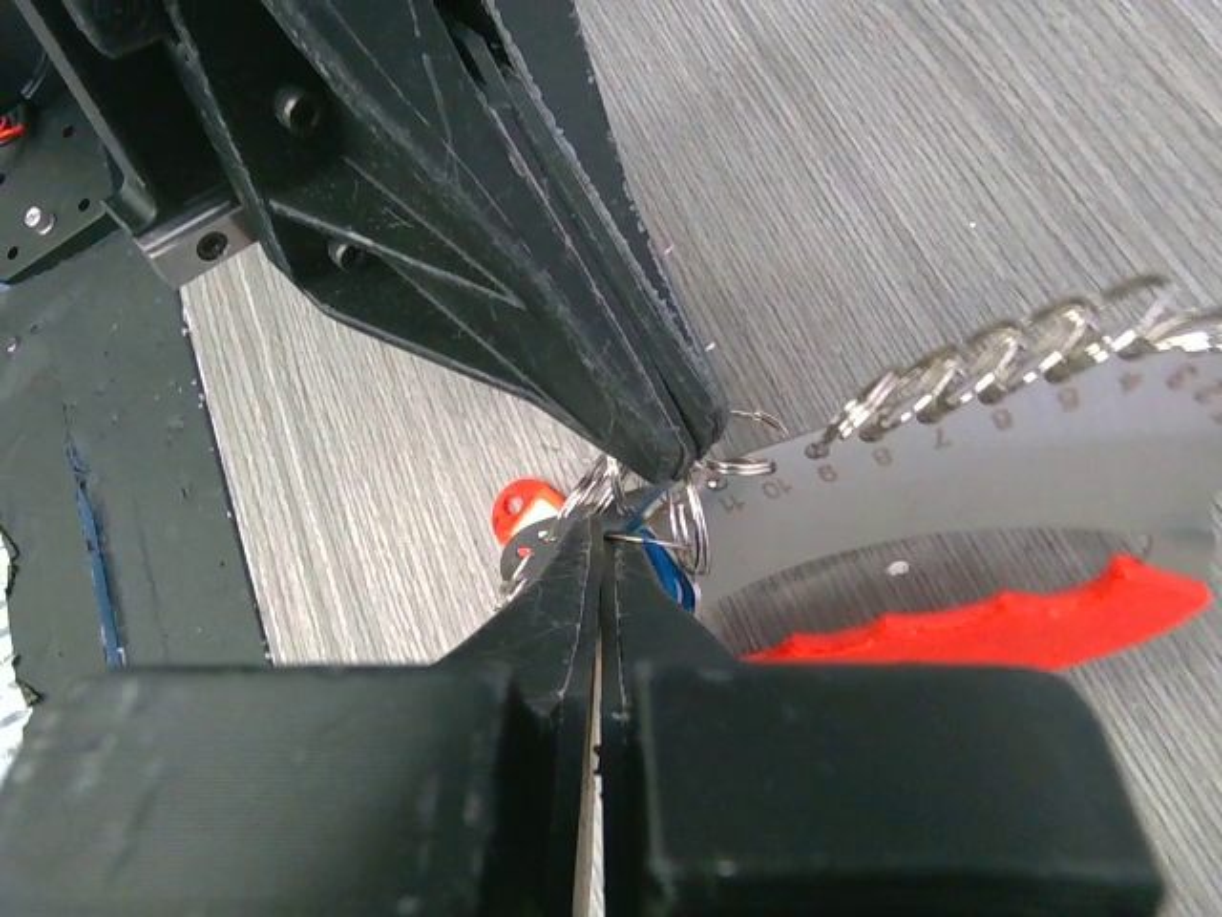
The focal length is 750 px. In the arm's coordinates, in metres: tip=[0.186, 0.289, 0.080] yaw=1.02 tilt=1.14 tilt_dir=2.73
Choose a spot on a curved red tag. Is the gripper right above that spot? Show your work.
Curved red tag: at (993, 621)
Going straight down, the gripper lands at: (669, 576)
Offset right in the image ≈ 0.079 m
Offset up in the image ≈ -0.012 m
Image right, in the arm's axes = (cos(yaw), sin(yaw)) = (cos(1.02), sin(1.02)) = (0.523, 0.852)
Image up, in the arm's axes = (-sin(yaw), cos(yaw)) = (-0.852, 0.523)
Move = offset right × image right + offset up × image up = 0.079 × (0.523, 0.852) + (-0.012) × (-0.852, 0.523) = (0.052, 0.061) m
Goal = tip + move = (0.186, 0.289) + (0.052, 0.061) = (0.238, 0.350) m
Length of the move = √(0.052² + 0.061²) = 0.080 m
Lined up (within 0.02 m)? 0.080 ≥ 0.02, so no
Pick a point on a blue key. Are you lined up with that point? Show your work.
Blue key: at (667, 558)
Going straight down, the gripper lands at: (669, 576)
Offset right in the image ≈ 0.015 m
Offset up in the image ≈ -0.003 m
Image right, in the arm's axes = (cos(yaw), sin(yaw)) = (cos(1.02), sin(1.02)) = (0.523, 0.852)
Image up, in the arm's axes = (-sin(yaw), cos(yaw)) = (-0.852, 0.523)
Move = offset right × image right + offset up × image up = 0.015 × (0.523, 0.852) + (-0.003) × (-0.852, 0.523) = (0.010, 0.011) m
Goal = tip + move = (0.186, 0.289) + (0.010, 0.011) = (0.196, 0.300) m
Length of the move = √(0.010² + 0.011²) = 0.015 m
Lined up (within 0.02 m)? 0.015 < 0.02, so yes
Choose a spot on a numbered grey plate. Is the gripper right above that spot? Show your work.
Numbered grey plate: at (993, 499)
Going straight down, the gripper lands at: (669, 576)
Offset right in the image ≈ 0.080 m
Offset up in the image ≈ 0.014 m
Image right, in the arm's axes = (cos(yaw), sin(yaw)) = (cos(1.02), sin(1.02)) = (0.523, 0.852)
Image up, in the arm's axes = (-sin(yaw), cos(yaw)) = (-0.852, 0.523)
Move = offset right × image right + offset up × image up = 0.080 × (0.523, 0.852) + 0.014 × (-0.852, 0.523) = (0.030, 0.075) m
Goal = tip + move = (0.186, 0.289) + (0.030, 0.075) = (0.216, 0.364) m
Length of the move = √(0.030² + 0.075²) = 0.081 m
Lined up (within 0.02 m)? 0.081 ≥ 0.02, so no
